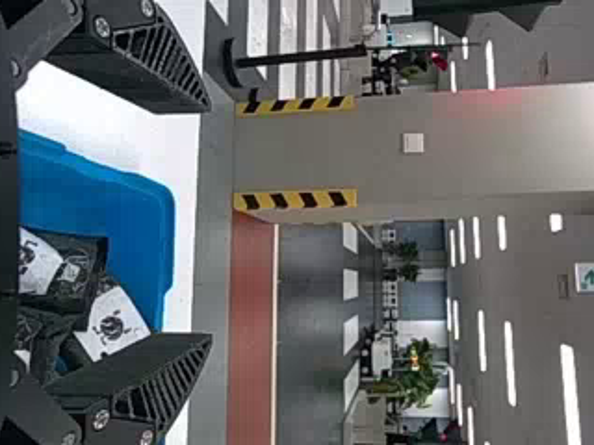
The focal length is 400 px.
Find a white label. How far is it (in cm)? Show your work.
Location: (39, 260)
Endpoints: (40, 238), (40, 293)
Size in the image = 293 - 238 = 55 px
True size ≈ 4.8 cm
Distance from the camera = focal length * true size / size in the image = 400 * 4.8 / 55 = 34.9 cm
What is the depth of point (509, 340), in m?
6.36
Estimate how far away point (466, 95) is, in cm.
251.3
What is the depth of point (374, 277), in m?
12.14
